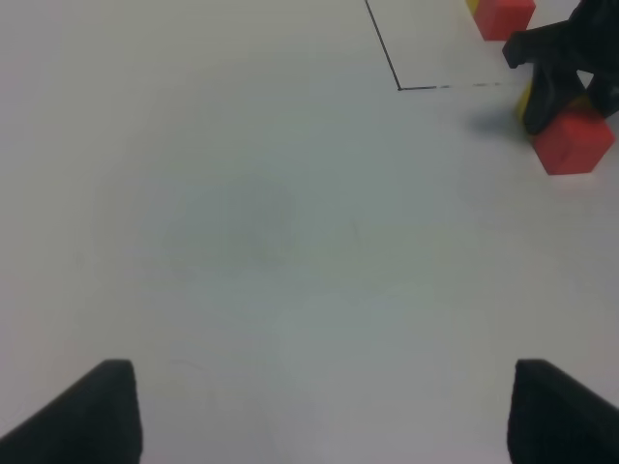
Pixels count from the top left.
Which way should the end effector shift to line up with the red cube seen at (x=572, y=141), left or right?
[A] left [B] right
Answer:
[B]
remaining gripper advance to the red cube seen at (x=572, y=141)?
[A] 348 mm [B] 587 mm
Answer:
[A]
